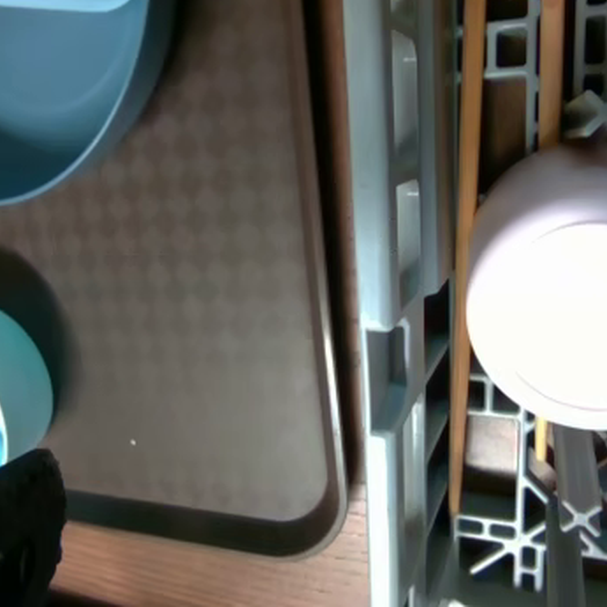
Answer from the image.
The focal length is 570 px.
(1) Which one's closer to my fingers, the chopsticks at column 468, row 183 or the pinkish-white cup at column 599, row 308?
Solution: the pinkish-white cup
